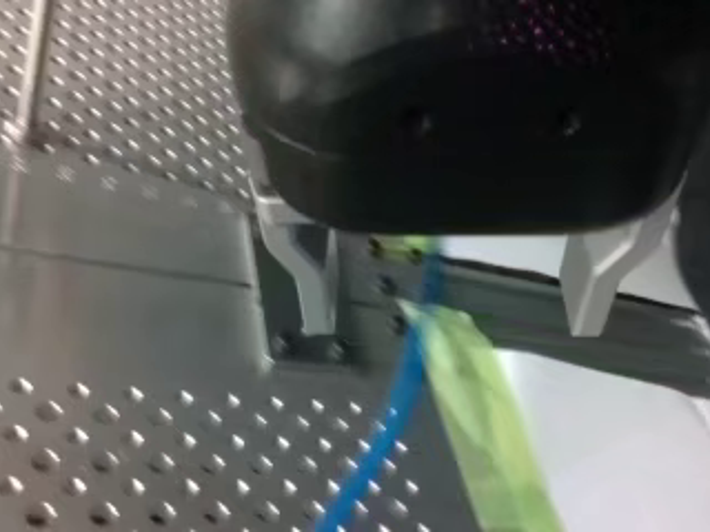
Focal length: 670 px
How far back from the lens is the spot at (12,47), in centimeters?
40 cm
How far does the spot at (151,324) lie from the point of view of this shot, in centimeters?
31 cm
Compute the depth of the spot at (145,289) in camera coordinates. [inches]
13 in
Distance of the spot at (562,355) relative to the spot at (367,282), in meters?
0.15 m
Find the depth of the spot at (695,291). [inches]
23 in
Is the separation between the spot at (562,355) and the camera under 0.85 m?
Yep
